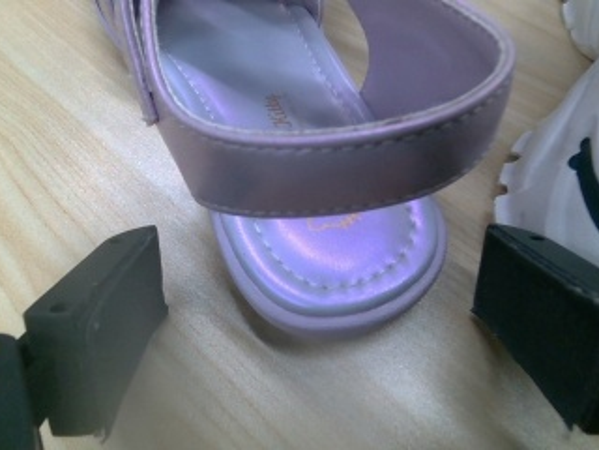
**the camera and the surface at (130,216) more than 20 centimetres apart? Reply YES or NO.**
NO.

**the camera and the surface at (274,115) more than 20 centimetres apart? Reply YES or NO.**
NO.

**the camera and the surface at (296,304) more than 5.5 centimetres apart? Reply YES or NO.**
YES.

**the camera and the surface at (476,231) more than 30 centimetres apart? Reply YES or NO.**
NO.

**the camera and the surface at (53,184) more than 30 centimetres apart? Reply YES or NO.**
NO.

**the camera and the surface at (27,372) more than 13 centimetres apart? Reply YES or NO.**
NO.

